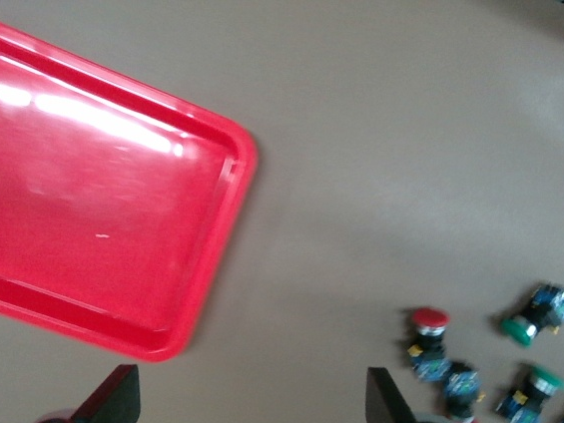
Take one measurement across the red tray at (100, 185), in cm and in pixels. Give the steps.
Actual size ≈ 26.0 cm
Edge pixels: (16, 317), (111, 71)
Size in the image = √((111 − 16)² + (317 − 71)²) = 264 px
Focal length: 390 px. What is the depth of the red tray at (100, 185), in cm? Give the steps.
Distance from the camera = focal length × actual size / size in the image = 390 × 26.0 / 264 = 38.4 cm
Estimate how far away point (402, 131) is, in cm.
41.3
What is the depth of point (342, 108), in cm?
40.3
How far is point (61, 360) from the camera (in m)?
0.427
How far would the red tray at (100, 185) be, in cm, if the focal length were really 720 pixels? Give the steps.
Distance from the camera = focal length × actual size / size in the image = 720 × 26.0 / 264 = 70.9 cm
